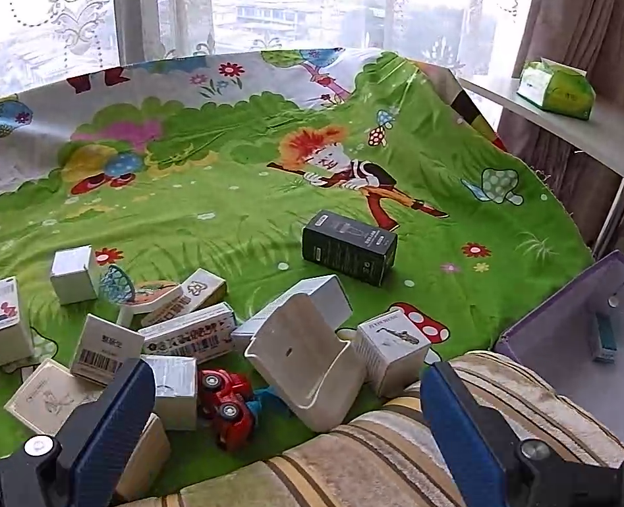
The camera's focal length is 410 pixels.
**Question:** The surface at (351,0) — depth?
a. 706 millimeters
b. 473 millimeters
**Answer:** a

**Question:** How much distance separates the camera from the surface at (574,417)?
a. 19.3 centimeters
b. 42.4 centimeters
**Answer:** a

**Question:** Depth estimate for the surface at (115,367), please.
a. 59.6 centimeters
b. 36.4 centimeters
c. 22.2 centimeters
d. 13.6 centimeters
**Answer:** c

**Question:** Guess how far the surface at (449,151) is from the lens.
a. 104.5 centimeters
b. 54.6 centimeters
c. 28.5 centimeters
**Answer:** b

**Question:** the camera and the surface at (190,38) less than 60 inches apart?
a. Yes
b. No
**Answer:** a

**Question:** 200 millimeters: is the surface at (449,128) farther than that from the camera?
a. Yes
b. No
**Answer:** a

